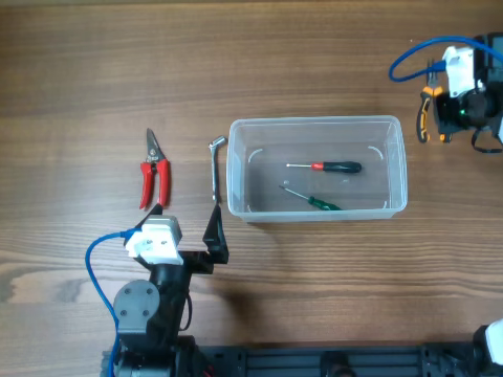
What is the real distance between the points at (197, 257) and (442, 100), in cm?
44.9
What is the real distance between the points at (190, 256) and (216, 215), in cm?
7.9
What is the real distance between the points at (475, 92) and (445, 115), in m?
0.067
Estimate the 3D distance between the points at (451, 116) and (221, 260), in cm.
42.8
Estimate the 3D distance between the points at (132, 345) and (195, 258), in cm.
13.7
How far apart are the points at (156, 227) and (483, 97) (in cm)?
51.9
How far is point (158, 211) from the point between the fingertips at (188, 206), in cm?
4.9
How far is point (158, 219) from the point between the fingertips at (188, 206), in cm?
5.3
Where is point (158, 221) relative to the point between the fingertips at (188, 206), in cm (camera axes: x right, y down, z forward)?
-4.8, 2.4, 0.6
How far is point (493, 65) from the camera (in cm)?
64.6
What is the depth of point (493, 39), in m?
0.641
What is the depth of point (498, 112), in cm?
60.4
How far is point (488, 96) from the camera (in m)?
0.607
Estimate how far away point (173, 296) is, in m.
0.663
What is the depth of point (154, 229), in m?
0.755
